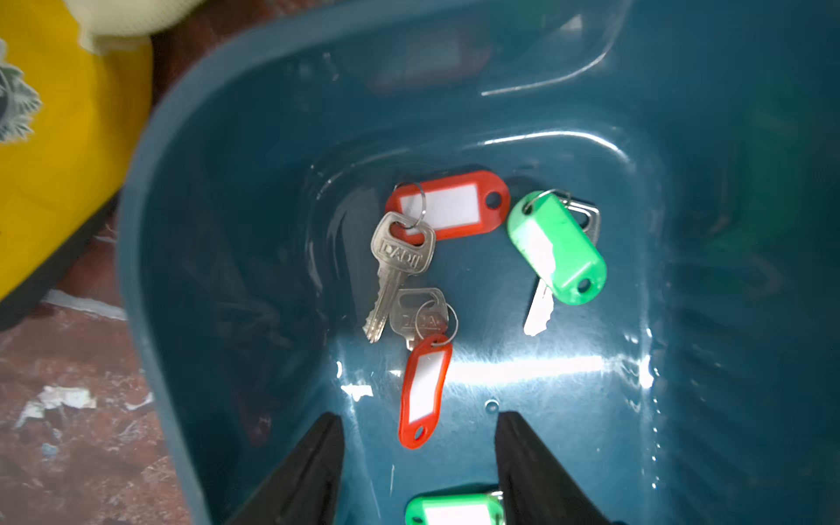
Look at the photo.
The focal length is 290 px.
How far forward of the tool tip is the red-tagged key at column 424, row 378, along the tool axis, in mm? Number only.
25
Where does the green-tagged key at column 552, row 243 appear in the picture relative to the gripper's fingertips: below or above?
above
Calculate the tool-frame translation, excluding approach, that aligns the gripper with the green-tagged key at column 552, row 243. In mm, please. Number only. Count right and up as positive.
[+49, +45]
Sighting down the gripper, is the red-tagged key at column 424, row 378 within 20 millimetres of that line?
yes
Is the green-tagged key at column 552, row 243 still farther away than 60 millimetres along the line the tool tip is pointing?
no
